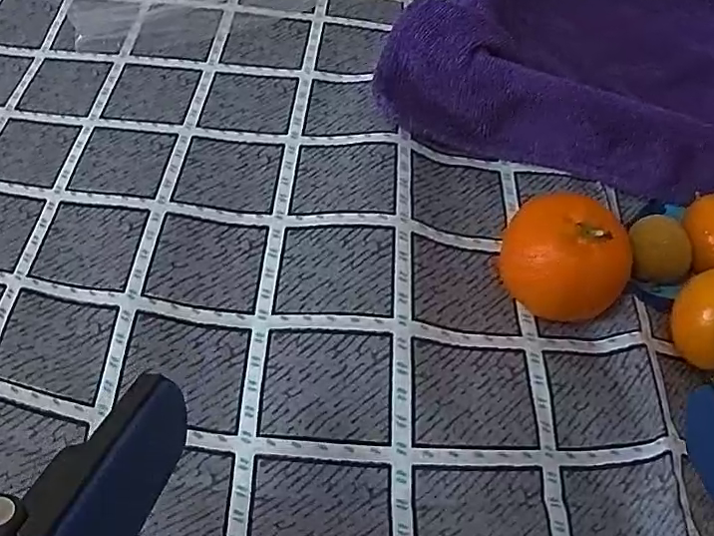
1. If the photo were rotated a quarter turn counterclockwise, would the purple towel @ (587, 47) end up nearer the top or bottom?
top
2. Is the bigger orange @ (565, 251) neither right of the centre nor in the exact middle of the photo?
no
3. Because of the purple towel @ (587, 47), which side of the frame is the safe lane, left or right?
left
